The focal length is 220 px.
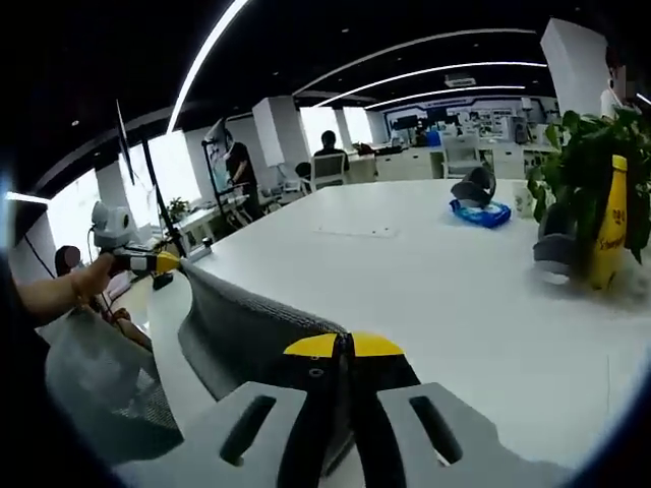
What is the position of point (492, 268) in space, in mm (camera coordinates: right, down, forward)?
(269, 56, 300)

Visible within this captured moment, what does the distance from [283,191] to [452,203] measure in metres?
3.21

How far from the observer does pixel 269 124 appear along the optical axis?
3.97 m

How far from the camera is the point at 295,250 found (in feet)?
1.88

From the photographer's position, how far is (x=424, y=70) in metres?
3.65

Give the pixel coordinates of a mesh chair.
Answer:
(97, 391)

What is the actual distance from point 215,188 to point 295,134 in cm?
312.2

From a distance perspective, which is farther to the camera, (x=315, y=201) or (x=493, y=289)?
(x=315, y=201)

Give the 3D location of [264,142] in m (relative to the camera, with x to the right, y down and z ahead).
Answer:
(-1.607, -2.079, 4.239)

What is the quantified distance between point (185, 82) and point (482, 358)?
3.38m

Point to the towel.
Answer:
(254, 325)

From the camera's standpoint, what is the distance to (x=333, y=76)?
387.0cm

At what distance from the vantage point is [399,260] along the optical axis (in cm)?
41.1

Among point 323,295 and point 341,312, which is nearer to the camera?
point 341,312

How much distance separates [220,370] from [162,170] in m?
4.54

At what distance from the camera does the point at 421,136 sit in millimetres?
3160

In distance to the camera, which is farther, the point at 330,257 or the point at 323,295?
the point at 330,257

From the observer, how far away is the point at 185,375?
0.740 ft

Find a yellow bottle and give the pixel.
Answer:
(608, 219)

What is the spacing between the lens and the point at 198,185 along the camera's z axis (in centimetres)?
370.0
